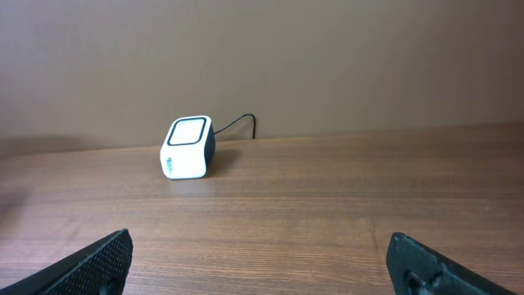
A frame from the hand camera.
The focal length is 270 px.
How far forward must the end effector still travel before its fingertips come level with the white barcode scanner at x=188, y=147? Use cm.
38.1
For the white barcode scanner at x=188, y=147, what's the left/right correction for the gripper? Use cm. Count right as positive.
-13.6
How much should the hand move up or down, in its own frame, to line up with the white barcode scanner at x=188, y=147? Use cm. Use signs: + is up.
-13.9
